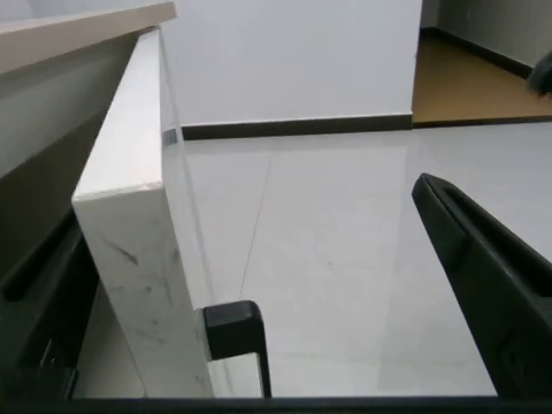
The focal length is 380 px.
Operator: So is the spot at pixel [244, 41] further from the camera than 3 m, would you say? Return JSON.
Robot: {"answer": false}
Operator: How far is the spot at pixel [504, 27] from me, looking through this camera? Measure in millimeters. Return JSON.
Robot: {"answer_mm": 2373}
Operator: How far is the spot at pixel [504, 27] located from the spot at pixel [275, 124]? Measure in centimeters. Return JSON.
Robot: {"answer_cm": 163.9}
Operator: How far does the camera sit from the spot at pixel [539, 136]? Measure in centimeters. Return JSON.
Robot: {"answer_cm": 164.3}
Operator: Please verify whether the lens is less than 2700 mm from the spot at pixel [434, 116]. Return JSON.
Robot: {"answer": true}
